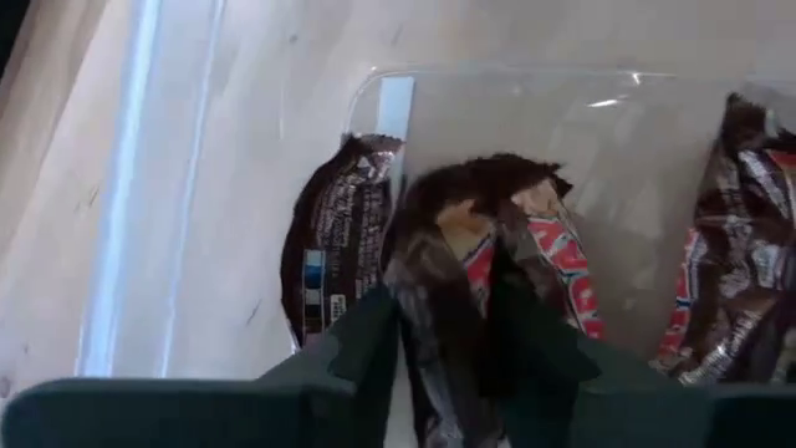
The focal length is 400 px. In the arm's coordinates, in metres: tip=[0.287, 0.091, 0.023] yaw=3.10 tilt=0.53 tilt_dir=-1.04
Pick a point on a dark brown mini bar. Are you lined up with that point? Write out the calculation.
Dark brown mini bar: pixel (479, 237)
Spot straight below the gripper: (438, 299)
Error right in the picture ≈ 0.013 m
Error up in the picture ≈ 0.016 m
Picture right, in the arm's axes = (cos(yaw), sin(yaw)) = (cos(3.10), sin(3.10)) = (-0.999, 0.042)
Picture up, in the arm's axes = (-sin(yaw), cos(yaw)) = (-0.042, -0.999)
Move = error right * picture right + error up * picture up = 0.013 * (-0.999, 0.042) + 0.016 * (-0.042, -0.999) = (-0.014, -0.015) m
Target = tip + move = (0.287, 0.091) + (-0.014, -0.015) = (0.273, 0.076) m
Distance to move = sqrt((-0.014)^2 + (-0.015)^2) = 0.021 m
Lined up (within 0.02 m)? 0.021 >= 0.02, so no
